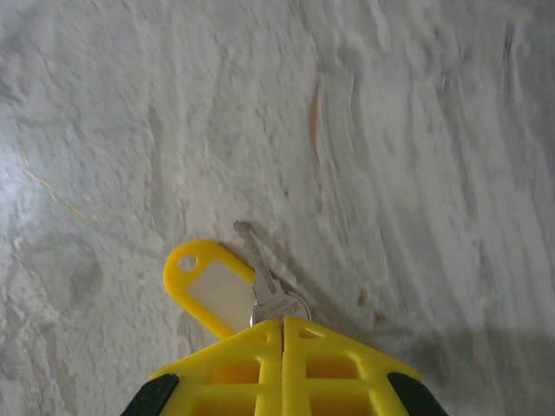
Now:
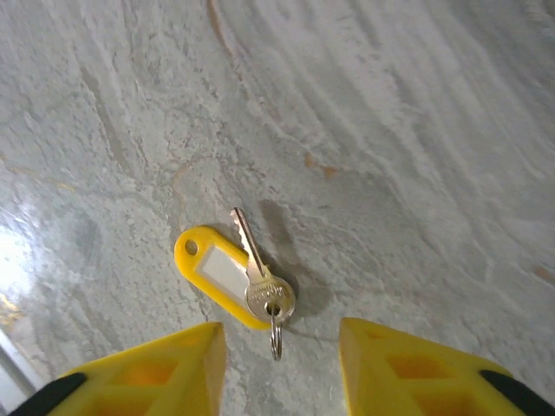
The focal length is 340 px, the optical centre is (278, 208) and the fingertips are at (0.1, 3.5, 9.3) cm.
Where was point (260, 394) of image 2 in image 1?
out of view
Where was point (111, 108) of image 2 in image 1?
[167, 159]
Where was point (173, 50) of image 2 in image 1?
[258, 131]
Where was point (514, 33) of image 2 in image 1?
out of view
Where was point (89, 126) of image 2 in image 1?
[135, 167]
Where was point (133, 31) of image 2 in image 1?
[221, 94]
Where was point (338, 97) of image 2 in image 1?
[416, 250]
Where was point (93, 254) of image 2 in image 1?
[84, 298]
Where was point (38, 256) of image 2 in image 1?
[18, 276]
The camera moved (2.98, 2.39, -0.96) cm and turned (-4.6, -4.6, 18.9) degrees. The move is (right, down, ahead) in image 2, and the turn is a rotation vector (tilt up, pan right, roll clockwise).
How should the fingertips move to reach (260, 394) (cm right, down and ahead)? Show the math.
In image 1: out of view, so can't triangulate
Estimated depth ≈ 12.9 cm
Right of the camera = (x - centre x) * depth / focal length = (260 - 278) * 12.9 / 340 = -0.7 cm
Down from the camera = (y - centre y) * depth / focal length = (394 - 208) * 12.9 / 340 = 7.1 cm
From the fingertips = (right, down, depth) - fingertips = (-0.7, 7.1, 12.9) - (0.1, 3.5, 9.3) = (-0.8, 3.6, 3.6) cm
Would the fingertips close on that exact spot? no
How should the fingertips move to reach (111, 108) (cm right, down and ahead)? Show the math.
In image 1: (167, 159)
Lens distortion: small
Without the rotation = (167, 159) rotated by (4.6, 4.6, -18.9) degrees = (181, 167)
Shift in x = 181 - 111 = 70 px
Pixels from centre = 181 - 278 = -97 px
Depth = (focal length * move right - pixels from centre * move ahead) / shift = (340 * 2.98 - (-97) * (-0.96)) / 70 = (1013.2 - 93.12) / 70 = 920.08 / 70 = 13.1 cm
Right of the camera = (x - centre x) * depth / focal length = (111 - 278) * 13.1 / 340 = -6.4 cm
Down from the camera = (y - centre y) * depth / focal length = (108 - 208) * 13.1 / 340 = -3.9 cm
From the fingertips = (right, down, depth) - fingertips = (-6.4, -3.9, 13.1) - (0.1, 3.5, 9.3) = (-6.5, -7.4, 3.8) cm
Would the fingertips close on that exact spot? no
